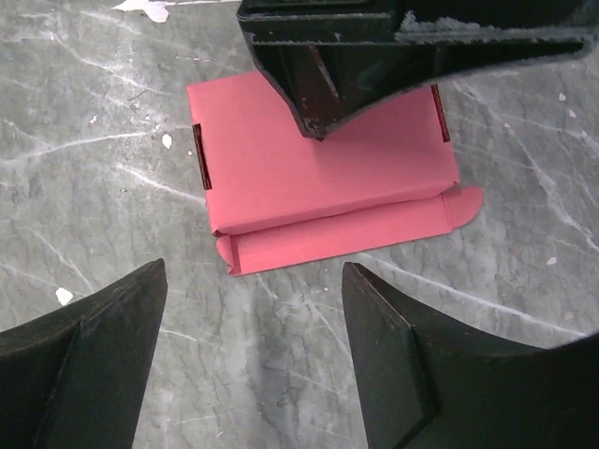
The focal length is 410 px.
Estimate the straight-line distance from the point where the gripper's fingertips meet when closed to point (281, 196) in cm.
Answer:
6.4

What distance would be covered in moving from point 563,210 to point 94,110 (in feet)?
0.900

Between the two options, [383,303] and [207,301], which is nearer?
[383,303]

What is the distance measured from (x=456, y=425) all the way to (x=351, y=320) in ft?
0.232

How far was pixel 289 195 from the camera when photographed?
0.670ft

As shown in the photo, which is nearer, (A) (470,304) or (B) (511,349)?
(B) (511,349)

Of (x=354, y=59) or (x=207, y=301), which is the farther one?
(x=207, y=301)

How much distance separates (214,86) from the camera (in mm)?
205

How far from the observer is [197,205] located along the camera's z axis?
0.229 m

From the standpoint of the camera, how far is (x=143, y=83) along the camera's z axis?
23.3 cm

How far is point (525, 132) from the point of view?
239 millimetres

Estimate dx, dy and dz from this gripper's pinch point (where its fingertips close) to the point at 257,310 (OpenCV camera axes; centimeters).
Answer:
(-0.7, 3.0, 7.7)

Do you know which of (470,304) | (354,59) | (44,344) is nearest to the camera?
(44,344)

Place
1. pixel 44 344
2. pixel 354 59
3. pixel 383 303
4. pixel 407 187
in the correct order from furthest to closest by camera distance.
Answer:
pixel 407 187, pixel 354 59, pixel 383 303, pixel 44 344

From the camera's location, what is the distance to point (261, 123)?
20.6cm

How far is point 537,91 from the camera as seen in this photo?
24.1 cm

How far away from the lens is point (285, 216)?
0.670ft

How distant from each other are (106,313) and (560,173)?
245 mm

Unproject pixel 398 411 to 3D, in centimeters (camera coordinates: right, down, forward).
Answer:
(2.1, 4.0, 8.8)

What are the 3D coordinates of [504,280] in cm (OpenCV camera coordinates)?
(11.3, 3.1, 23.2)

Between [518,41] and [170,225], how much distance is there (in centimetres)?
18.2

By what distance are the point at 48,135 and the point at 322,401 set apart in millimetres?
220

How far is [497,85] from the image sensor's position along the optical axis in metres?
0.240

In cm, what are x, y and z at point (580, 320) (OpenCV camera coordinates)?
(15.3, 5.2, 23.2)

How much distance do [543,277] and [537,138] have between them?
78 millimetres

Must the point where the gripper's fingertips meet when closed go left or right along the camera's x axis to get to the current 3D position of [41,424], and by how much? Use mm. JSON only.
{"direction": "left", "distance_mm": 27}

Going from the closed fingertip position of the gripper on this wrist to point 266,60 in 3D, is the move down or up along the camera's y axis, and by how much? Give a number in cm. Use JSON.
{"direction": "up", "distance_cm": 7.7}
